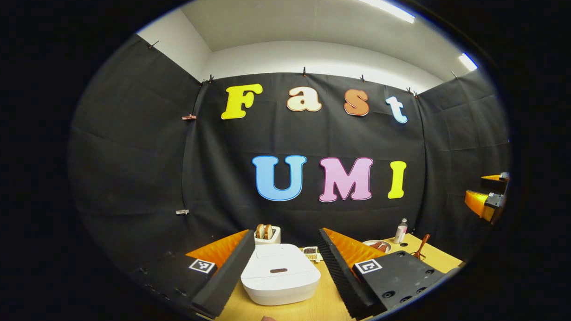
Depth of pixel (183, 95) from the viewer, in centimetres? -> approx. 78.5 centimetres
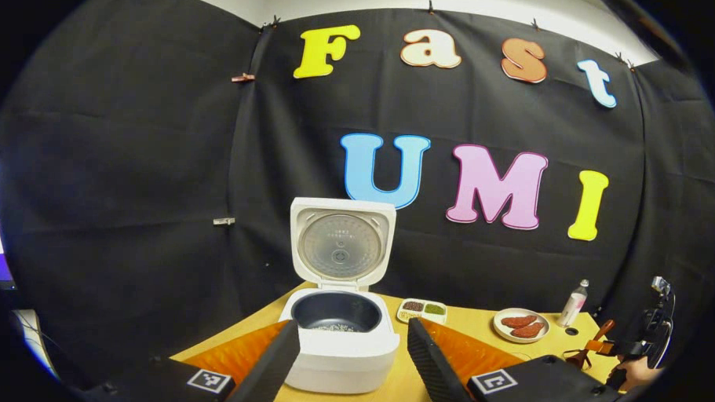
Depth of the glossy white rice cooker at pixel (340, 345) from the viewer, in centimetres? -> approx. 34.7 centimetres
